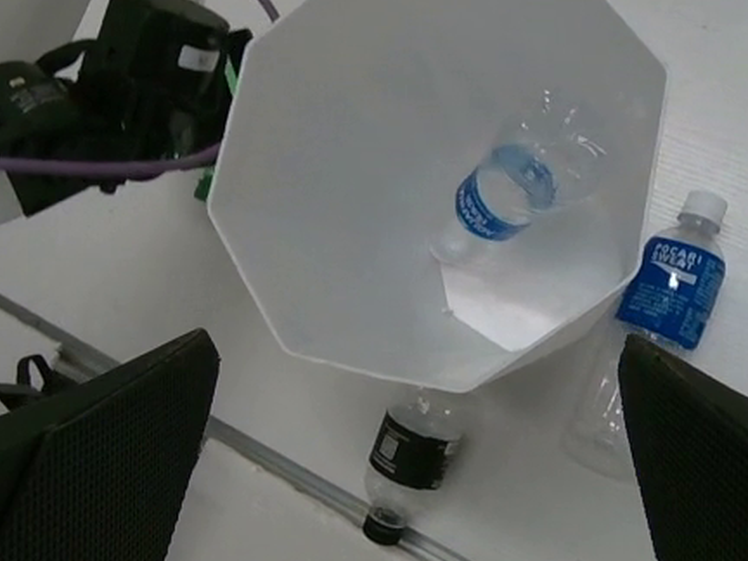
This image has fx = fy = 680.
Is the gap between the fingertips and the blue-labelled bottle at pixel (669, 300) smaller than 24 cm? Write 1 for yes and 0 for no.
0
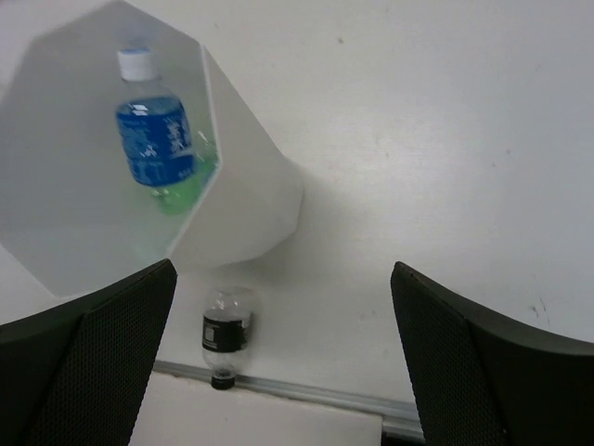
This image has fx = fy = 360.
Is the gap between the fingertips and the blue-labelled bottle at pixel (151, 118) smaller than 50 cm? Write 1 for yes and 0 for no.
1
